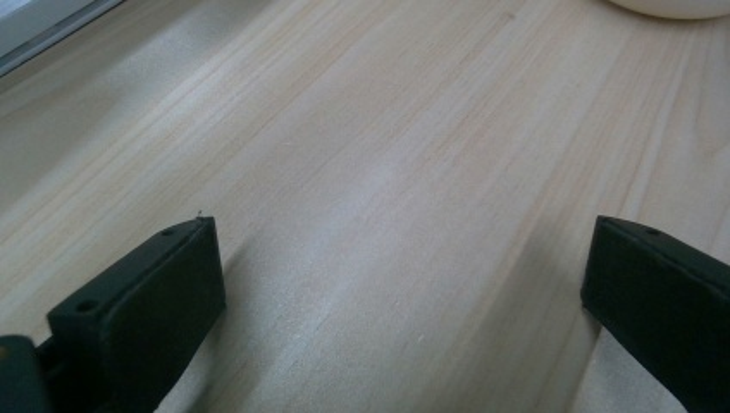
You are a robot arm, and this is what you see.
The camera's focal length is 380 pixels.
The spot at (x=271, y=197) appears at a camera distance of 11 cm.
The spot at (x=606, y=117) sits 13 cm from the camera.
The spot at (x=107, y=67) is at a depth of 14 cm.
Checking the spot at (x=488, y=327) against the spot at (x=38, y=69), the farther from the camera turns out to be the spot at (x=38, y=69).
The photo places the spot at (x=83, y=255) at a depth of 10 cm.
